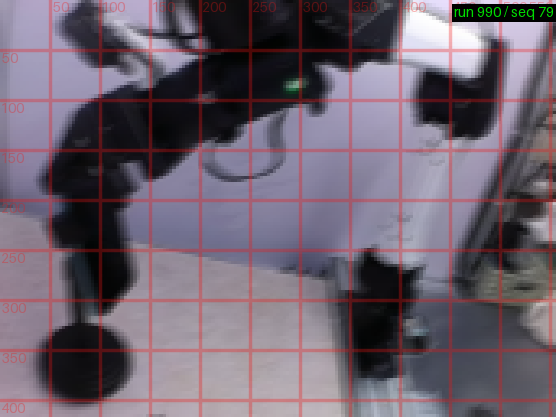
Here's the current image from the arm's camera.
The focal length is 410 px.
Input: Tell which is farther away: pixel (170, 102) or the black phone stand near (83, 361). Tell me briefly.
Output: The black phone stand near (83, 361).
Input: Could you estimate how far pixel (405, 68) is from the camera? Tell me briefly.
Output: Somewhere near 25.8 inches.
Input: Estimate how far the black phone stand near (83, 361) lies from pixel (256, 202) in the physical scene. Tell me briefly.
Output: Estimated: 17.4 inches.
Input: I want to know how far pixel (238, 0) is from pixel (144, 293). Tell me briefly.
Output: Around 19.2 inches.
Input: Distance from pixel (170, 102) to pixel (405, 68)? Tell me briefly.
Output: Just about 20.6 inches.
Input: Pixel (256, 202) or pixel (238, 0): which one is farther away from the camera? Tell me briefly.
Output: Pixel (256, 202).
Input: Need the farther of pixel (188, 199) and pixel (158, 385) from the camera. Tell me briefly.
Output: Pixel (188, 199) lies farther out.
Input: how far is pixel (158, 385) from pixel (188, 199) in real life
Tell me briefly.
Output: Best guess: 15.7 inches.
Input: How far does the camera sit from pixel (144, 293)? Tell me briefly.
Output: That's 23.4 inches.
